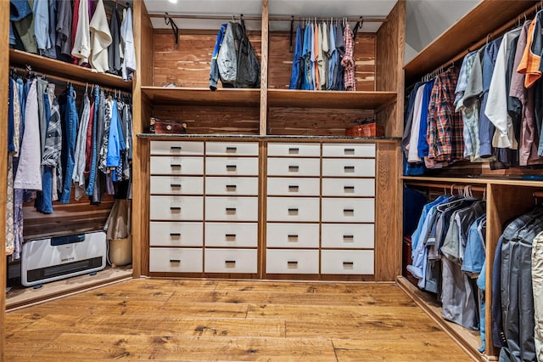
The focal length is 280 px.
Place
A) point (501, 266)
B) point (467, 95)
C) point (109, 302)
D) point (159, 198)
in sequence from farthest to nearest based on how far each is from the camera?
1. point (159, 198)
2. point (109, 302)
3. point (467, 95)
4. point (501, 266)

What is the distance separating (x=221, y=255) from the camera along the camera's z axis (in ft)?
8.27

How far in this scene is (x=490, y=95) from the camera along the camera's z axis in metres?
1.50

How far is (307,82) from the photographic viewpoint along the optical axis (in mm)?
2686

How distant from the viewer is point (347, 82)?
2.64m

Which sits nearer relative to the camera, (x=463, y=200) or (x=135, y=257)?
(x=463, y=200)

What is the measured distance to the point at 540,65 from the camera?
1239 mm

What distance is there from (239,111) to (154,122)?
0.92 meters

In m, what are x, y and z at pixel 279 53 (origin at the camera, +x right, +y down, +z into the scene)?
(0.09, -1.41, 3.10)

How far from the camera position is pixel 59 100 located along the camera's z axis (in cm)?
232

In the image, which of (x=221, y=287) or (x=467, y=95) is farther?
(x=221, y=287)

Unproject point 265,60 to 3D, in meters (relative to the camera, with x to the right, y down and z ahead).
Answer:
(-0.05, -1.09, 2.54)

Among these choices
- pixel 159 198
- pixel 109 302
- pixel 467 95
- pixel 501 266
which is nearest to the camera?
pixel 501 266

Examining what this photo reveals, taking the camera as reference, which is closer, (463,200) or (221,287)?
(463,200)

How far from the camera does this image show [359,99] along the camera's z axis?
276 cm

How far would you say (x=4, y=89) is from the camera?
2.71ft

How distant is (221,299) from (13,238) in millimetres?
1520

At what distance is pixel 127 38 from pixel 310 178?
6.65 ft

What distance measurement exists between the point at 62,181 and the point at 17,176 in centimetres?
32

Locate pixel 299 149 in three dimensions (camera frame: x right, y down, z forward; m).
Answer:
(0.25, -0.28, 2.52)

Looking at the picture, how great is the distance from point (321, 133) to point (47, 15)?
8.32ft

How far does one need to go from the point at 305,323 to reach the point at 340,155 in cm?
139

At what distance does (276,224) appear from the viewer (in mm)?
2521
